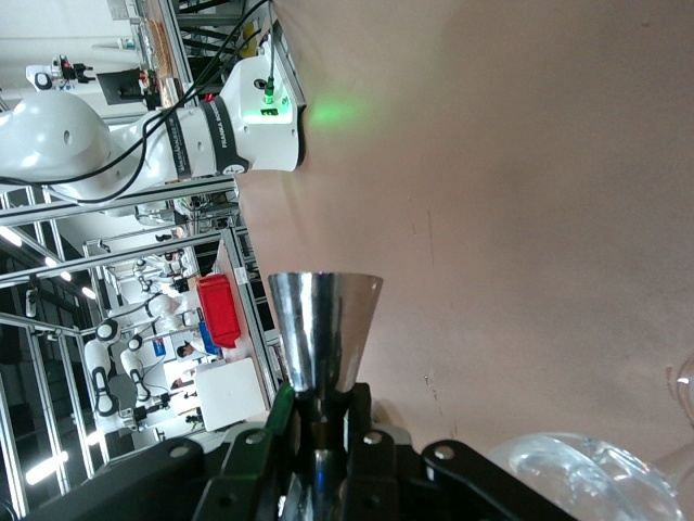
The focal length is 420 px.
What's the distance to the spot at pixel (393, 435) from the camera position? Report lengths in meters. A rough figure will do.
Depth: 0.13 meters.

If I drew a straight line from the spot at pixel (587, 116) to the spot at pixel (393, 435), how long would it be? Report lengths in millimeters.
Looks like 233 millimeters.

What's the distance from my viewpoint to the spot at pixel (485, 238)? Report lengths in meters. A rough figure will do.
Roughly 0.37 meters.

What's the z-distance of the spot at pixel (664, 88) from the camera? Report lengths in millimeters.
Maybe 217 millimeters.

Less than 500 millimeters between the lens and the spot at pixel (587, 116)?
Yes.

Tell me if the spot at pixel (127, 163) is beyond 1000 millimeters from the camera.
No.

